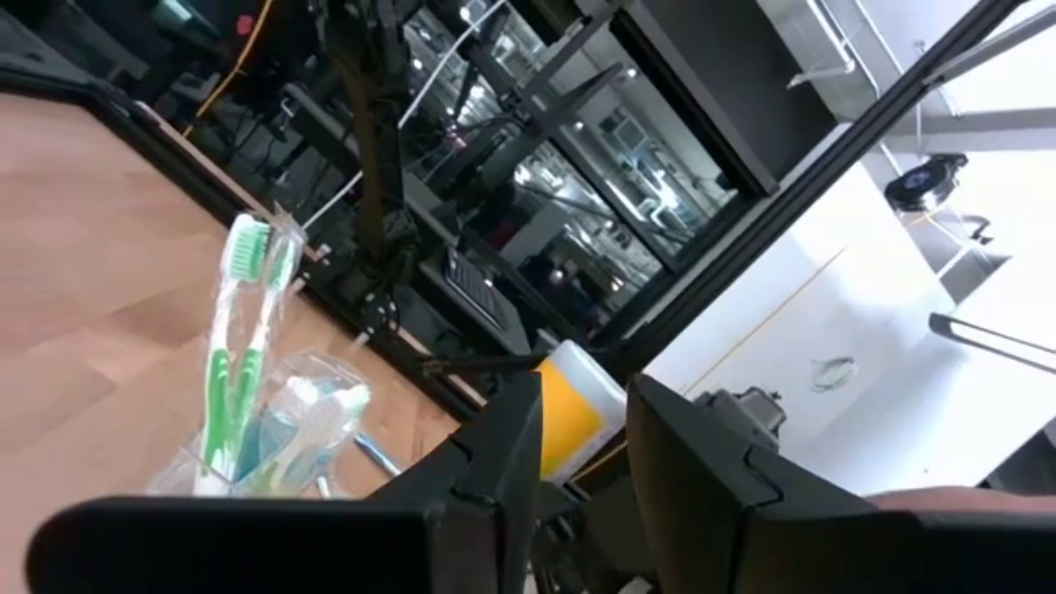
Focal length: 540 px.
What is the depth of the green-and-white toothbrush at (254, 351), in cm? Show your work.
True size ≈ 10.6 cm
Edges: (227, 443), (289, 236)
Size in pixels = sqrt((289 - 227)^2 + (443 - 236)^2) = 216 px
Distance from the camera = focal length * true size / size in pixels = 540 * 10.6 / 216 = 26.5 cm
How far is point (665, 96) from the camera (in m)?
3.619
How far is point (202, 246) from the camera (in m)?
0.581
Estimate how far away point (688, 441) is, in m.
0.075
